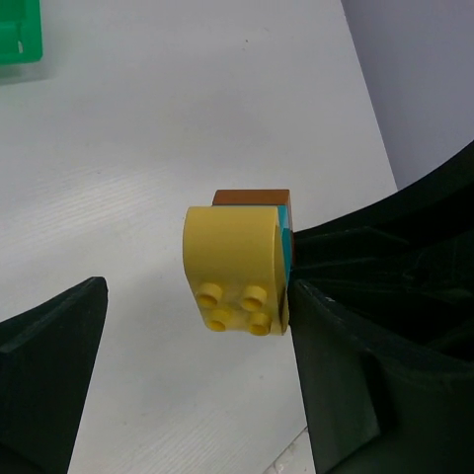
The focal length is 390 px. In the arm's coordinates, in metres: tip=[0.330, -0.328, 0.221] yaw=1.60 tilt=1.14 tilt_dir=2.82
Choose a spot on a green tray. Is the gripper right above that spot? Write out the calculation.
Green tray: at (3, 32)
Where the gripper would land: (55, 292)
Gap right in the picture: about -0.058 m
Gap up in the picture: about 0.172 m
Picture right, in the arm's axes = (cos(yaw), sin(yaw)) = (cos(1.60), sin(1.60)) = (-0.029, 1.000)
Picture up, in the arm's axes = (-sin(yaw), cos(yaw)) = (-1.000, -0.029)
Move = gap right * picture right + gap up * picture up = -0.058 * (-0.029, 1.000) + 0.172 * (-1.000, -0.029) = (-0.170, -0.063) m
New position = tip + move = (0.330, -0.328) + (-0.170, -0.063) = (0.160, -0.391) m
Length of the move = sqrt((-0.170)^2 + (-0.063)^2) = 0.181 m
Lined up (within 0.02 m)? 0.181 >= 0.02, so no
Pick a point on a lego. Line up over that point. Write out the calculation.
Lego: at (231, 242)
Where the gripper would land: (55, 292)
Gap right in the picture: about -0.004 m
Gap up in the picture: about 0.014 m
Picture right, in the arm's axes = (cos(yaw), sin(yaw)) = (cos(1.60), sin(1.60)) = (-0.029, 1.000)
Picture up, in the arm's axes = (-sin(yaw), cos(yaw)) = (-1.000, -0.029)
Move = gap right * picture right + gap up * picture up = -0.004 * (-0.029, 1.000) + 0.014 * (-1.000, -0.029) = (-0.014, -0.004) m
New position = tip + move = (0.330, -0.328) + (-0.014, -0.004) = (0.316, -0.332) m
Length of the move = sqrt((-0.014)^2 + (-0.004)^2) = 0.015 m
Already lined up (within 0.02 m)? 0.015 < 0.02, so yes
